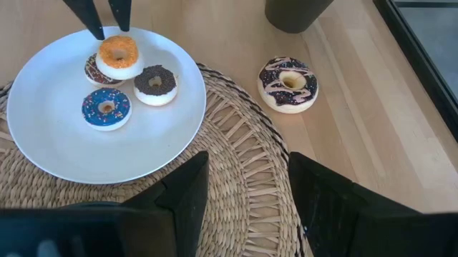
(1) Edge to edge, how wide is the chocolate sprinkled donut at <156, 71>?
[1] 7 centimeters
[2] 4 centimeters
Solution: [2] 4 centimeters
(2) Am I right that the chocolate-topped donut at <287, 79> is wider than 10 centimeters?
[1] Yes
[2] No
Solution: [2] No
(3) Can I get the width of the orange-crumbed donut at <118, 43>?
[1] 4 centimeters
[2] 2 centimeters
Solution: [1] 4 centimeters
